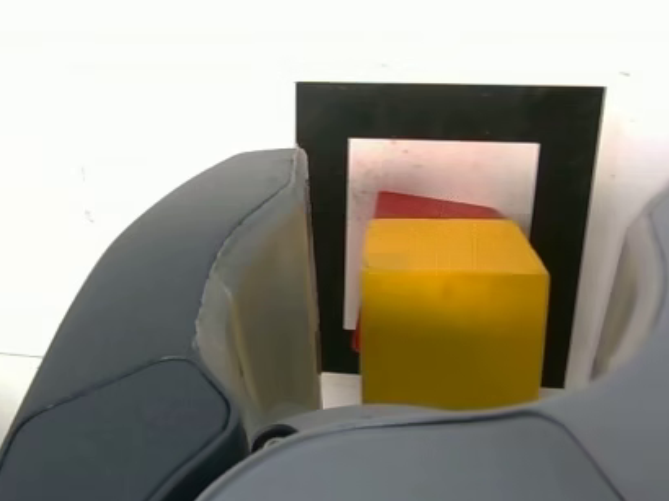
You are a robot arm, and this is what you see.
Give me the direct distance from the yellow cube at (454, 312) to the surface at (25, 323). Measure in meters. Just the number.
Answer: 0.181
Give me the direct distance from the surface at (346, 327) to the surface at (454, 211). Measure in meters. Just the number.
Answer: 0.059
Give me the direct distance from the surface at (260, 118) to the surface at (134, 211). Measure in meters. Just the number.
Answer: 0.059
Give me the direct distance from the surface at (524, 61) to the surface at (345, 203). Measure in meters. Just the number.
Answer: 0.073
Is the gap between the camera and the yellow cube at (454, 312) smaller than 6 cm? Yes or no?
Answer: no
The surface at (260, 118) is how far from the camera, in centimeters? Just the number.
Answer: 21.2
